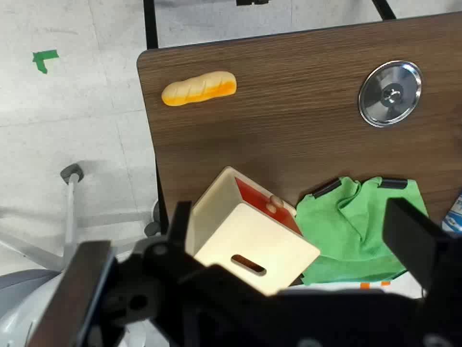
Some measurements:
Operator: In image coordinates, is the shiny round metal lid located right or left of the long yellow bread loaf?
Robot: right
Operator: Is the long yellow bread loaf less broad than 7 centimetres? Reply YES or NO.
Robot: YES
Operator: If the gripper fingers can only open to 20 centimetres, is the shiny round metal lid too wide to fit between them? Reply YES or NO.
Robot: NO
